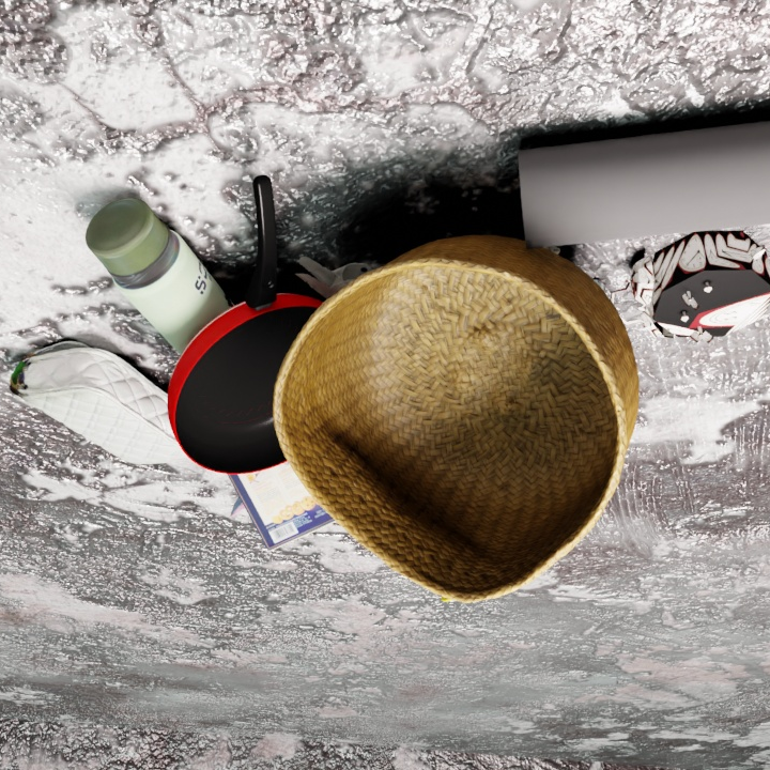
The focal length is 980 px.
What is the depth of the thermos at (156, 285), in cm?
95.5
